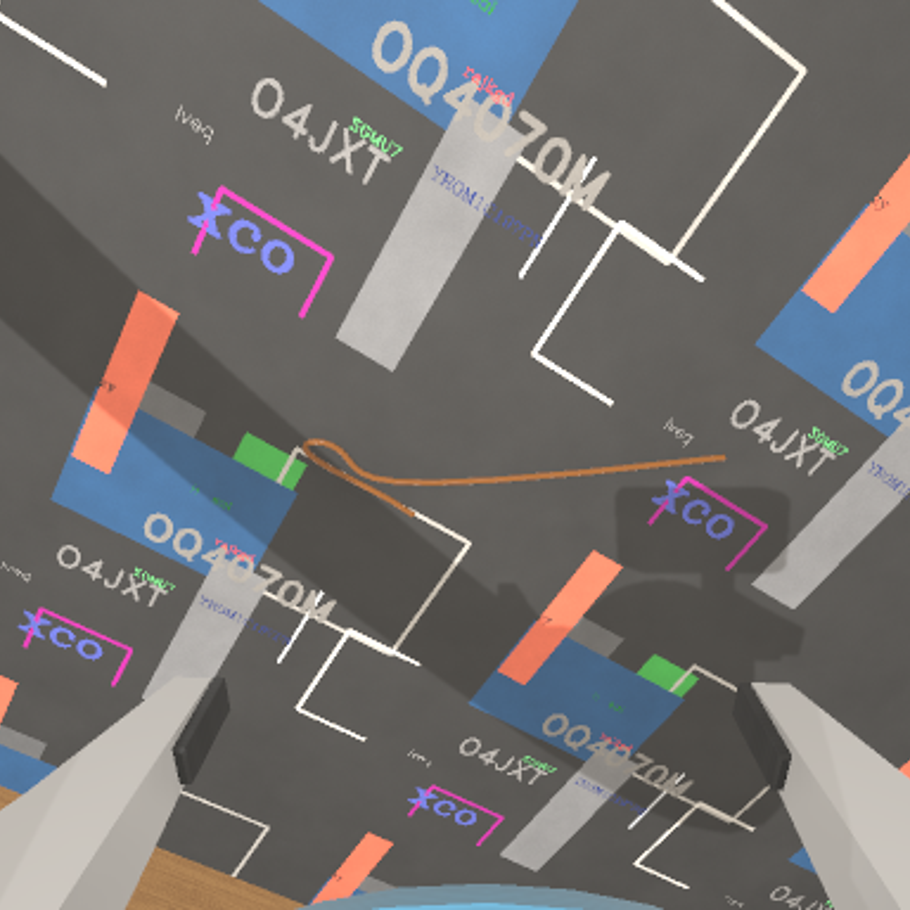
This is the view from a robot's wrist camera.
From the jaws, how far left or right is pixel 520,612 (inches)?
right 0.9 in
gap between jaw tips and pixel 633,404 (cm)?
20.3 cm
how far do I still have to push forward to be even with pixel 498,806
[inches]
7.6 in
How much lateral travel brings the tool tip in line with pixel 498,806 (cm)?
right 1.2 cm
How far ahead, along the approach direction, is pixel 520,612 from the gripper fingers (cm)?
19.1 cm
